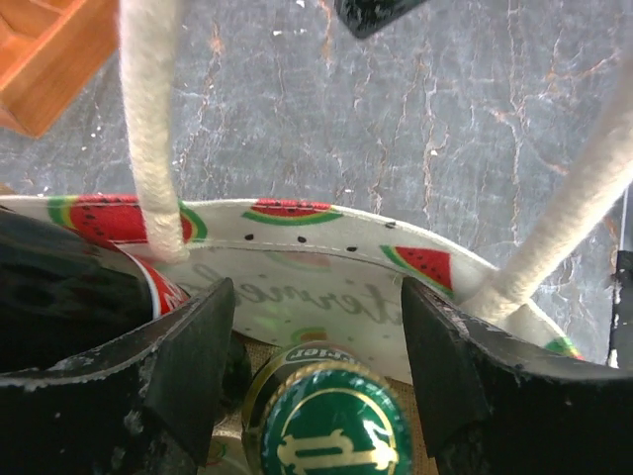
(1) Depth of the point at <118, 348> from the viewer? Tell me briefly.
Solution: 85 millimetres or so.
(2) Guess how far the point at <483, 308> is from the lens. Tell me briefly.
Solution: Depth: 122 millimetres.
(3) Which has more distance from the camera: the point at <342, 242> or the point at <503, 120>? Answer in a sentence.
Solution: That's the point at <503, 120>.
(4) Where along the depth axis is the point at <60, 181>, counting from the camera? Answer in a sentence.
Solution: It's 287 millimetres away.
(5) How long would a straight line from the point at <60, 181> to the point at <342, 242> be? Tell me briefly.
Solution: About 260 millimetres.
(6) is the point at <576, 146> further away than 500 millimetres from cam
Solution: No.
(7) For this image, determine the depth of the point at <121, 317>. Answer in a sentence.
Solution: It's roughly 109 millimetres from the lens.
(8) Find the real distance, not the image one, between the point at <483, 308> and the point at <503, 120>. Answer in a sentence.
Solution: I'd say 260 millimetres.
